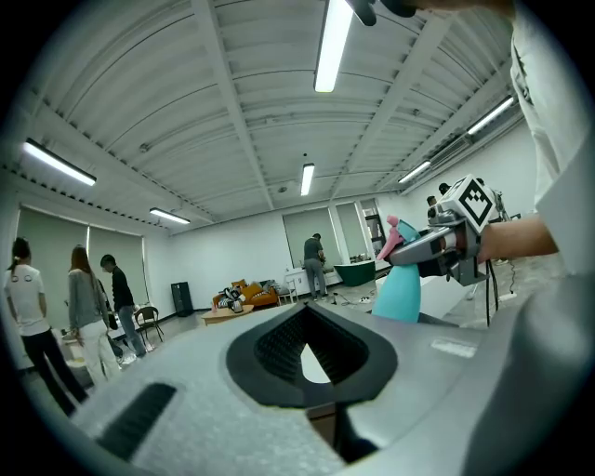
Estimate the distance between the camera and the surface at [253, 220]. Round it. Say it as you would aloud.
four hundred twenty-eight centimetres
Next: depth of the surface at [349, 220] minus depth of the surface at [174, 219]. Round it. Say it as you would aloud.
two hundred nine centimetres
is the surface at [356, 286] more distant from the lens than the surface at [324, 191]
no
